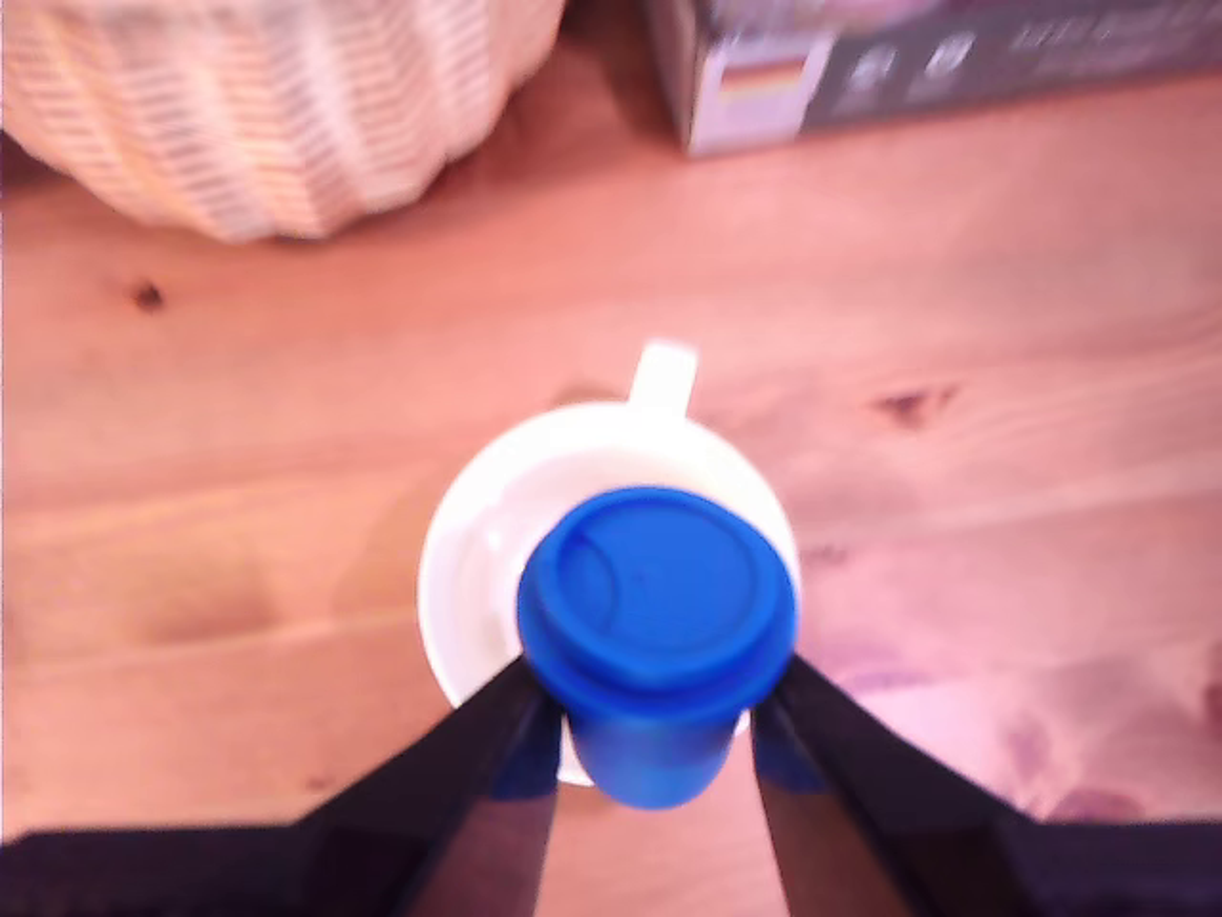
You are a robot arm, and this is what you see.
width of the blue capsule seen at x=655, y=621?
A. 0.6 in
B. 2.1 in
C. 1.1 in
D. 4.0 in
C
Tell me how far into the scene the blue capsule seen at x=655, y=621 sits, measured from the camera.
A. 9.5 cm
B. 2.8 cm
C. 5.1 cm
A
